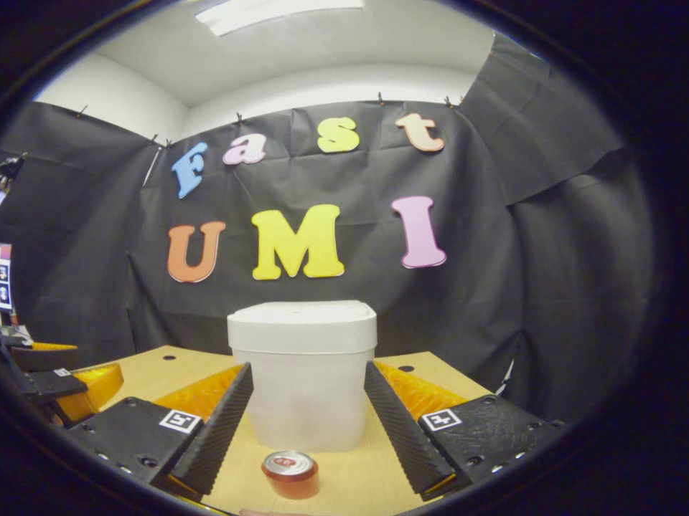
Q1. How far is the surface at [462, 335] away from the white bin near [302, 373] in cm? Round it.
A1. 75 centimeters

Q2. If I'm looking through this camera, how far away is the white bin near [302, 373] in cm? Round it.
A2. 26 centimeters

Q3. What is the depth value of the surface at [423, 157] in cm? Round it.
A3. 89 centimeters

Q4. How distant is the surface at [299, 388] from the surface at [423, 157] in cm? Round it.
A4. 104 centimeters

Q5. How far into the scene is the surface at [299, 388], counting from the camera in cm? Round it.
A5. 26 centimeters

